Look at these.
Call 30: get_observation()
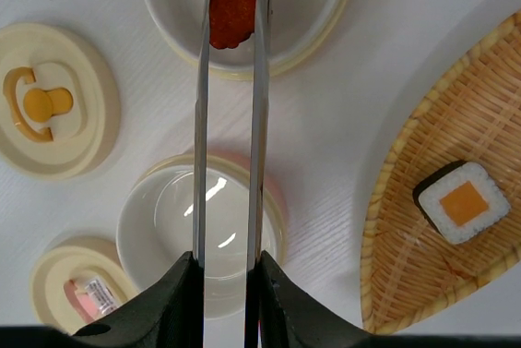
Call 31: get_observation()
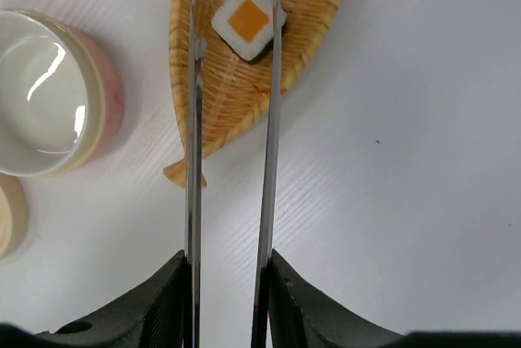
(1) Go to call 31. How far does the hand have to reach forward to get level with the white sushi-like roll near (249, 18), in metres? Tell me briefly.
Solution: Around 0.171 meters forward.
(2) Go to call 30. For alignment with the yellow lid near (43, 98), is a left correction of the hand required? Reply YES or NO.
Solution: YES
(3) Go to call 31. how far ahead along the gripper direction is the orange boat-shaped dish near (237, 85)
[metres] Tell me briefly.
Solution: 0.164 meters or so.
